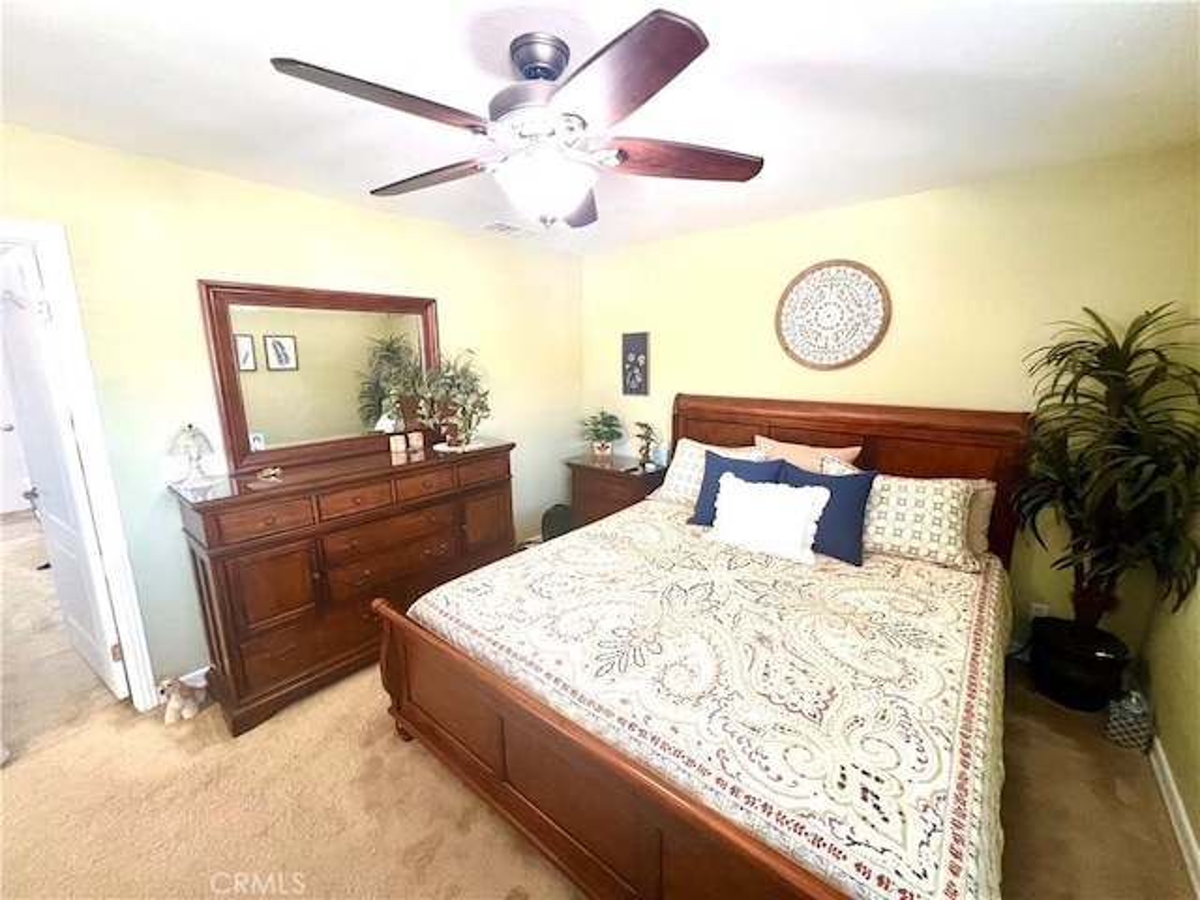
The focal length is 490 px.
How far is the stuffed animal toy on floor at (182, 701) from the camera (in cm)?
221.3
